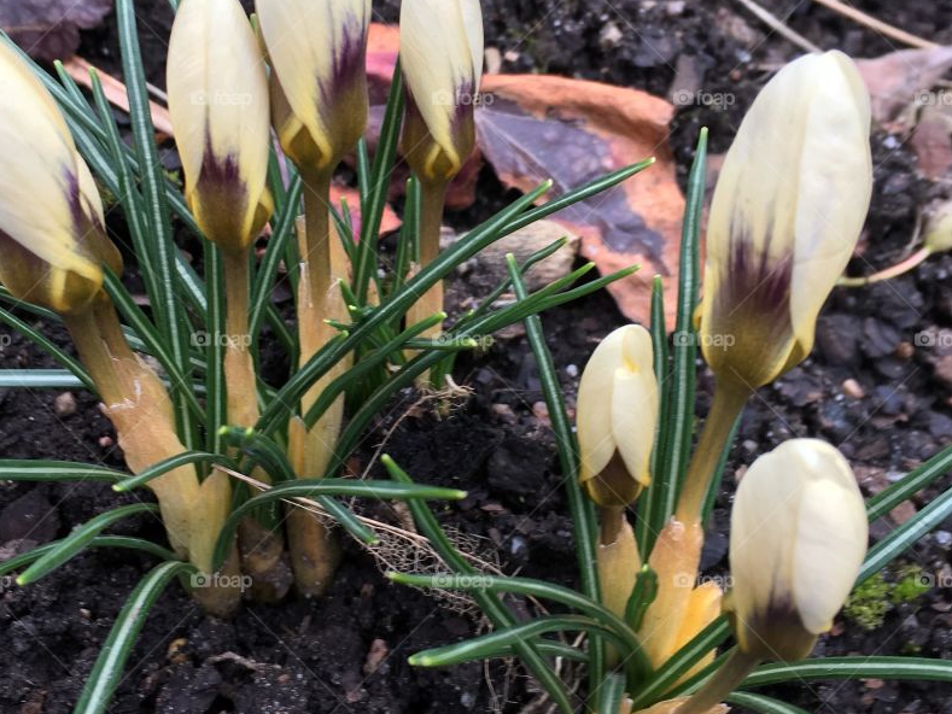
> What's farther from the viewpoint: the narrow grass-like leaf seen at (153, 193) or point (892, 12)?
point (892, 12)
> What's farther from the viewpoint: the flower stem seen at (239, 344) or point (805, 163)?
flower stem seen at (239, 344)
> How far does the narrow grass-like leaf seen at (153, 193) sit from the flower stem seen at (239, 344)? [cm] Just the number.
1.8
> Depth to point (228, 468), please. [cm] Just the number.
18.5
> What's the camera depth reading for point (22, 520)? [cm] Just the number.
20.7
